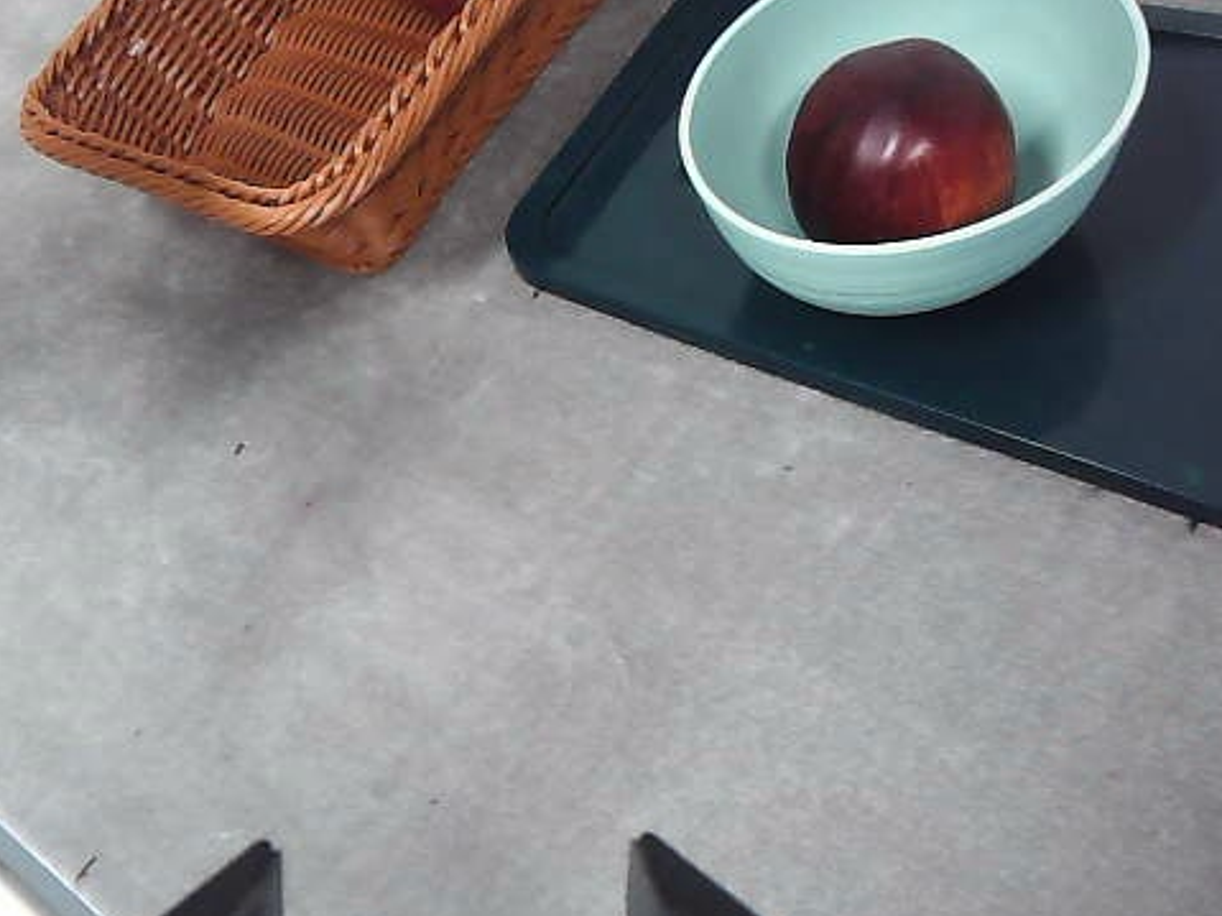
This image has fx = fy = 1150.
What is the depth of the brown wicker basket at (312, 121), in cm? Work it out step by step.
Real span ≈ 18.4 cm
Opposite edges: (24, 132), (488, 132)
Span in the image = 488 - 24 = 464 px
Distance = focal length · real span / span in the image = 1150 · 18.4 / 464 = 45.6 cm
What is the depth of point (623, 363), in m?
0.381
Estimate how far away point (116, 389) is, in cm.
46.6
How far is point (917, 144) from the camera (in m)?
0.306
